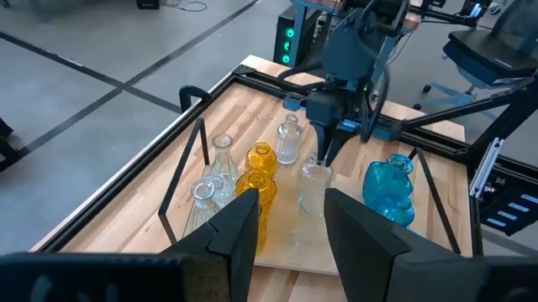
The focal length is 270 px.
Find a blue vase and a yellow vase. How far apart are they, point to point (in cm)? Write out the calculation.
Blue vase: pixel (387, 185), depth ≈ 49.5 cm
Yellow vase: pixel (261, 159), depth ≈ 50.9 cm
Offset in the image plane ≈ 23.7 cm
Depth offset = 50.9 − 49.5 = 1.4 cm
Distance = √(offset in the image plane² + depth offset²) = √(23.7² + 1.4²) = 23.7 cm
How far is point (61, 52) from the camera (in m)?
2.389
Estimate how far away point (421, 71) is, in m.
2.804
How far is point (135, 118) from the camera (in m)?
1.950
